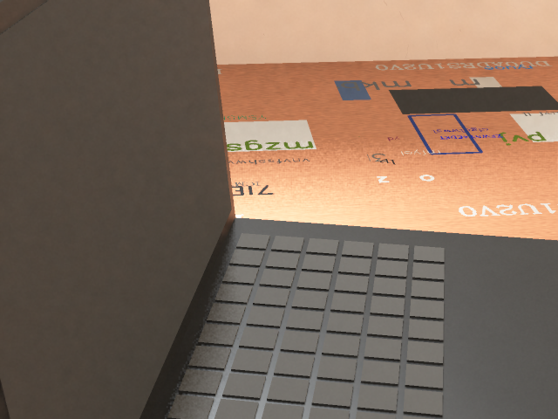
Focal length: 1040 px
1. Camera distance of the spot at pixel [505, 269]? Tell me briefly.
About 53.9 centimetres.
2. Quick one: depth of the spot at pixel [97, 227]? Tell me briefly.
That's 36.7 centimetres.
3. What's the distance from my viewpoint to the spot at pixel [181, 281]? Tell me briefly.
Estimated at 47.6 centimetres.
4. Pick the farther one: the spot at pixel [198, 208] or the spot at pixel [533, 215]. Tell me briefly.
The more distant is the spot at pixel [533, 215].
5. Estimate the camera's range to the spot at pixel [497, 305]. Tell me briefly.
About 50.6 centimetres.
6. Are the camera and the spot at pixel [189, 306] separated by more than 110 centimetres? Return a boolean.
False
